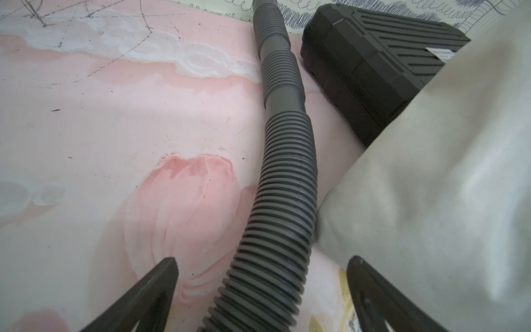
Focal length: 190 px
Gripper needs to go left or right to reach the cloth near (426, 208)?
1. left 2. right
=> 2
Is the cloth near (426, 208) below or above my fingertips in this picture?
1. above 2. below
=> 1
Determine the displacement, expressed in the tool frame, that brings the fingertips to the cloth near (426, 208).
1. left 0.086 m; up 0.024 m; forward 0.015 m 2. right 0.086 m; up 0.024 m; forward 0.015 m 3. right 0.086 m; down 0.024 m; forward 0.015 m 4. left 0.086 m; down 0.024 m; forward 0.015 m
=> 2
